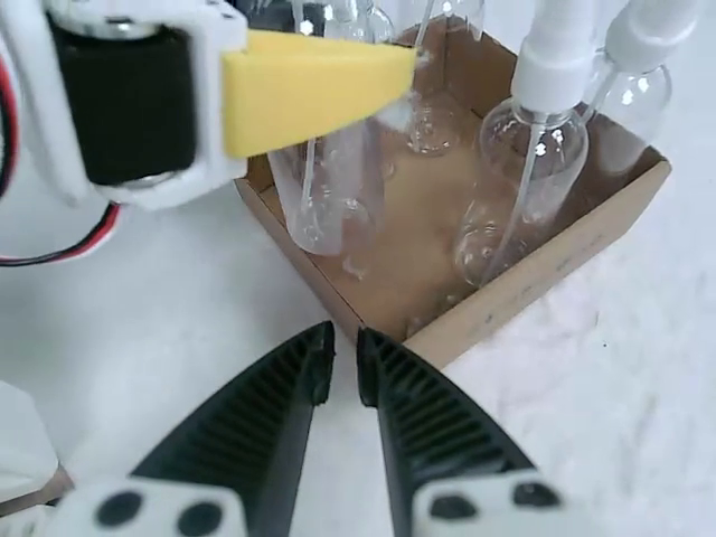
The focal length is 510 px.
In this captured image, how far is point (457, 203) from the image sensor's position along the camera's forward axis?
0.968ft

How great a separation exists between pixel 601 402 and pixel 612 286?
0.202 ft

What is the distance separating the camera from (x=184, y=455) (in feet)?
0.286

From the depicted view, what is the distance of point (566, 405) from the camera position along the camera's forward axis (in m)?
0.231

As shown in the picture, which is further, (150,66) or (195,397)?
(195,397)

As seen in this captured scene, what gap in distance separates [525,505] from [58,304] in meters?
0.283

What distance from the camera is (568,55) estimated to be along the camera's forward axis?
147 mm

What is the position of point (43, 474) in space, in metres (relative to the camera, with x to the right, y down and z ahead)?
(-0.141, 0.097, 0.232)

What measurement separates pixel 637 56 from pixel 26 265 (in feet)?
1.058

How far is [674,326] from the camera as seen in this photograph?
24.6cm

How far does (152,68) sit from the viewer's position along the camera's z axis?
0.304ft

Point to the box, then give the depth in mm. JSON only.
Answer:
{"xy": [537, 281], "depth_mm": 241}

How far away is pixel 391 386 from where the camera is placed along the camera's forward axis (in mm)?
111

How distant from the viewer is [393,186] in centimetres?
30.5

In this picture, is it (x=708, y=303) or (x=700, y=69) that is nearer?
(x=708, y=303)

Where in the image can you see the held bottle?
[323, 179]

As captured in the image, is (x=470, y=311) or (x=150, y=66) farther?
(x=470, y=311)

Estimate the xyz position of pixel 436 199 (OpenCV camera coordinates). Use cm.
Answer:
(5.0, -3.6, 29.7)

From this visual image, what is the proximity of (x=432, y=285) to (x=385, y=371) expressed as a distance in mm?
155
